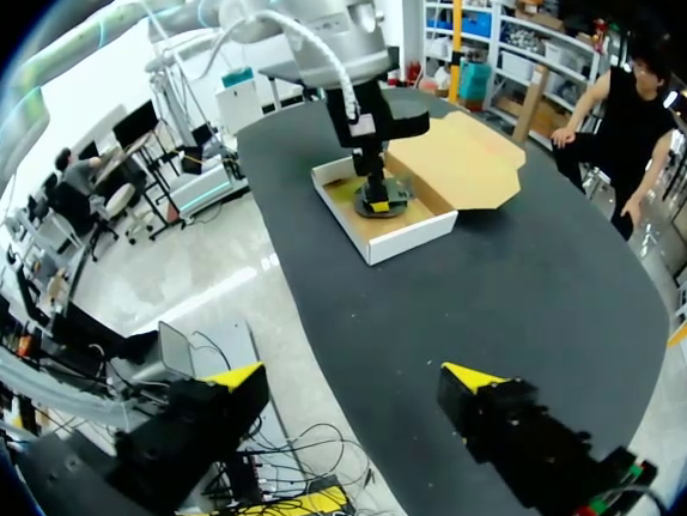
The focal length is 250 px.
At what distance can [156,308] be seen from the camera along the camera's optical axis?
1221 millimetres

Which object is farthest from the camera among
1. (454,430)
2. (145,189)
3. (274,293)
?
(145,189)

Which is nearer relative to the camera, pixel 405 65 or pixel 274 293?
pixel 274 293

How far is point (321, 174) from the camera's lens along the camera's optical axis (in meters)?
0.416

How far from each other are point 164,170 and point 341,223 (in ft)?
10.269

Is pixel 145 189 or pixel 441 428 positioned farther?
pixel 145 189

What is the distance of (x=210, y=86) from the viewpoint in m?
2.168

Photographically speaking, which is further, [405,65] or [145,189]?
[405,65]

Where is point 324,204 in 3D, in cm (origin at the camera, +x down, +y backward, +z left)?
(-9.0, -41.4, 3.1)

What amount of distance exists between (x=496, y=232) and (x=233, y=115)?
9.860 ft

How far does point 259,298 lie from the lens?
3.899ft

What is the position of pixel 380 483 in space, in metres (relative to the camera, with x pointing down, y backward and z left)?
(0.829, -0.642, -0.129)

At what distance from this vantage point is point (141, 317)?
3.906 feet

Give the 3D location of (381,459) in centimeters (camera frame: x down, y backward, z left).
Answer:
(20.1, -19.0, -3.7)

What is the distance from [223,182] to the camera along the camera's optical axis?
1.545 meters

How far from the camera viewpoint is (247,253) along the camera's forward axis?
1383 mm

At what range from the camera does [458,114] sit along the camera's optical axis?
396 mm

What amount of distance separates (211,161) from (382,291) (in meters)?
1.723

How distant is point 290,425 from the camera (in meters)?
0.809

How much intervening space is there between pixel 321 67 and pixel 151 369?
3.498ft

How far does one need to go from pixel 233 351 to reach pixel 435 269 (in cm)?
93.8

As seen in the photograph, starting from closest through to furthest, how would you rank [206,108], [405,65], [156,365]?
1. [156,365]
2. [206,108]
3. [405,65]

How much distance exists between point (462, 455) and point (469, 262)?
0.247m
